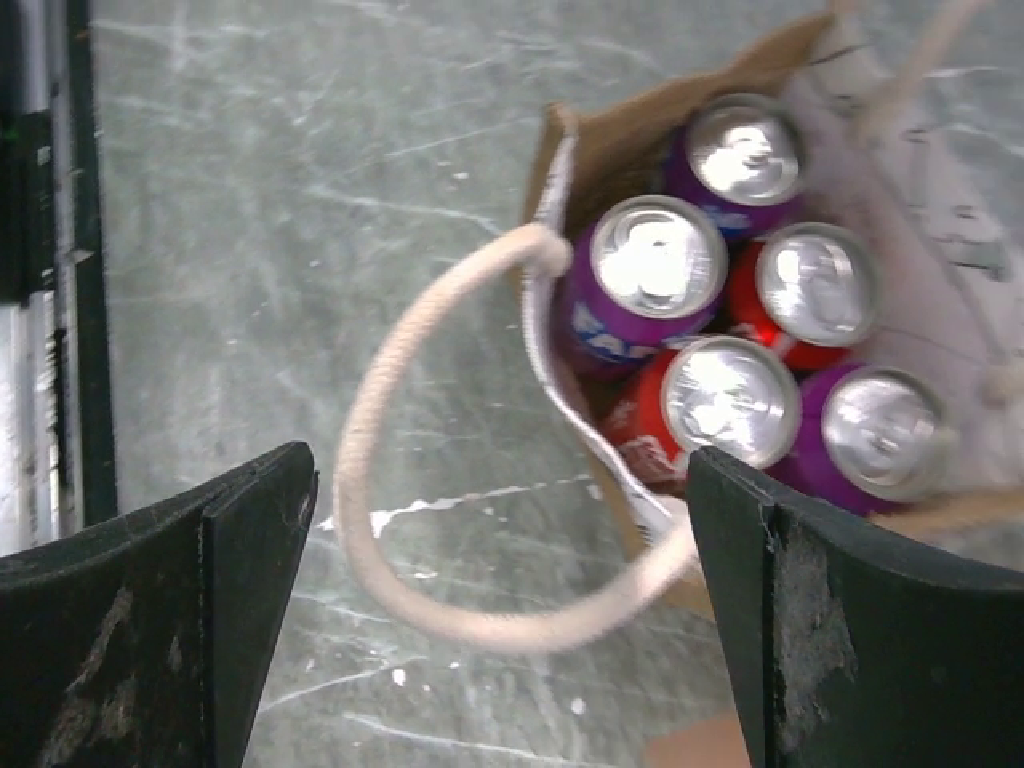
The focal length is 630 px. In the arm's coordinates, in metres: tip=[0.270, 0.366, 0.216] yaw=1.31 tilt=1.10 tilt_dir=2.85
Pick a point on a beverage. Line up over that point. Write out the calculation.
Beverage: pixel (802, 292)
Where the gripper would land: (493, 490)
Error right in the picture ~ 0.124 m
Error up in the picture ~ 0.077 m
Picture right, in the arm's axes = (cos(yaw), sin(yaw)) = (cos(1.31), sin(1.31)) = (0.258, 0.966)
Picture up, in the arm's axes = (-sin(yaw), cos(yaw)) = (-0.966, 0.258)
Move = error right * picture right + error up * picture up = 0.124 * (0.258, 0.966) + 0.077 * (-0.966, 0.258) = (-0.042, 0.140) m
New position = tip + move = (0.270, 0.366) + (-0.042, 0.140) = (0.228, 0.506) m
Distance to move = sqrt((-0.042)**2 + 0.140**2) = 0.146 m
Lined up before the move (within 0.02 m)? 0.146 >= 0.02, so no
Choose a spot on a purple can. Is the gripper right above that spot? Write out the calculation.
Purple can: pixel (645, 280)
Where the gripper would land: (493, 490)
Error right in the picture ~ 0.058 m
Error up in the picture ~ 0.079 m
Picture right, in the arm's axes = (cos(yaw), sin(yaw)) = (cos(1.31), sin(1.31)) = (0.258, 0.966)
Picture up, in the arm's axes = (-sin(yaw), cos(yaw)) = (-0.966, 0.258)
Move = error right * picture right + error up * picture up = 0.058 * (0.258, 0.966) + 0.079 * (-0.966, 0.258) = (-0.061, 0.076) m
New position = tip + move = (0.270, 0.366) + (-0.061, 0.076) = (0.209, 0.442) m
Distance to move = sqrt((-0.061)**2 + 0.076**2) = 0.097 m
Lined up (within 0.02 m)? 0.097 >= 0.02, so no
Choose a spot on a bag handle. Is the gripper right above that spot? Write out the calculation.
Bag handle: pixel (581, 623)
Where the gripper would land: (493, 490)
Error right in the picture ~ 0.022 m
Error up in the picture ~ -0.044 m
Picture right, in the arm's axes = (cos(yaw), sin(yaw)) = (cos(1.31), sin(1.31)) = (0.258, 0.966)
Picture up, in the arm's axes = (-sin(yaw), cos(yaw)) = (-0.966, 0.258)
Move = error right * picture right + error up * picture up = 0.022 * (0.258, 0.966) + (-0.044) * (-0.966, 0.258) = (0.048, 0.010) m
New position = tip + move = (0.270, 0.366) + (0.048, 0.010) = (0.318, 0.376) m
Distance to move = sqrt(0.048**2 + 0.010**2) = 0.049 m
Lined up (within 0.02 m)? 0.049 >= 0.02, so no
